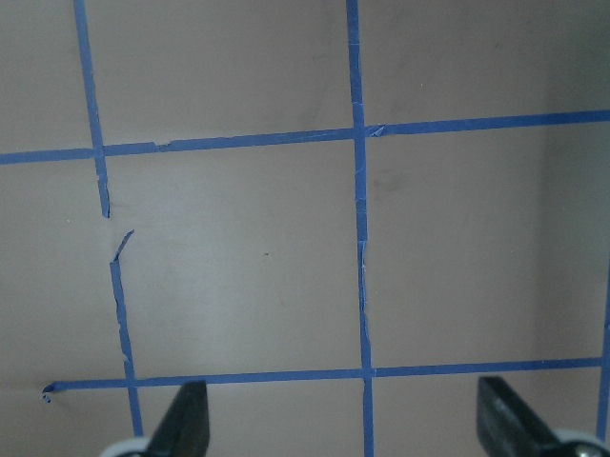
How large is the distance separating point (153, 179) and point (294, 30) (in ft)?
0.62

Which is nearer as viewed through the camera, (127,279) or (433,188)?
(433,188)

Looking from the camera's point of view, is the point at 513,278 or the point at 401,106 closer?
the point at 401,106

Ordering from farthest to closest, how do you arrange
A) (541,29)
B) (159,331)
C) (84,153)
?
1. (159,331)
2. (84,153)
3. (541,29)

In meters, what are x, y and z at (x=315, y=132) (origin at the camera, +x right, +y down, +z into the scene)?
(0.007, -0.089, 0.410)

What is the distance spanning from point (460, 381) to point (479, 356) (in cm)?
3.3

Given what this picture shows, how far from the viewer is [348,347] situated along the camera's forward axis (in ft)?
1.48

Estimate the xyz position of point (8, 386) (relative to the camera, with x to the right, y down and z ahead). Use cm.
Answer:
(-32.4, 17.1, 47.7)

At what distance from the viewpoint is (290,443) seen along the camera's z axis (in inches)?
18.79

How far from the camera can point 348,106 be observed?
0.40m

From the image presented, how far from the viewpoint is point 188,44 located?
1.308ft

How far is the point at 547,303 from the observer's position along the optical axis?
1.426ft

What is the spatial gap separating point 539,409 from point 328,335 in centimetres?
23.4

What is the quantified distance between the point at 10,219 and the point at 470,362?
0.48 m

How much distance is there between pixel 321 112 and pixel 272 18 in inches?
3.63

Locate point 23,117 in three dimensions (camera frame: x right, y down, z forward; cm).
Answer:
(-26.9, -10.5, 41.8)

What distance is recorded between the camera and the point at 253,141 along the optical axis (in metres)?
0.41

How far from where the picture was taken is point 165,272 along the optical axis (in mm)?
444

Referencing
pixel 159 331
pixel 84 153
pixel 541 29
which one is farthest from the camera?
pixel 159 331

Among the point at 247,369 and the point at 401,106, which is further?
the point at 247,369

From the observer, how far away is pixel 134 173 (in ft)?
1.39

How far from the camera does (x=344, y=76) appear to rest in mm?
399

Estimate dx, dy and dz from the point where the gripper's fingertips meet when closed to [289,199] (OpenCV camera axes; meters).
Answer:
(-0.029, -0.086, 0.264)

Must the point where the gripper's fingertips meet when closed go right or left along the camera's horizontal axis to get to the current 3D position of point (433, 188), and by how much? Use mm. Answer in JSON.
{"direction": "right", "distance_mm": 107}

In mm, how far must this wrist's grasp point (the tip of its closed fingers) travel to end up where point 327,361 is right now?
307

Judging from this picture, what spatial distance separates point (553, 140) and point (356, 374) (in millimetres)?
294

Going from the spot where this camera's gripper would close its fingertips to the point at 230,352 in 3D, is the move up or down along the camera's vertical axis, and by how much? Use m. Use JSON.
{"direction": "down", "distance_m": 0.071}
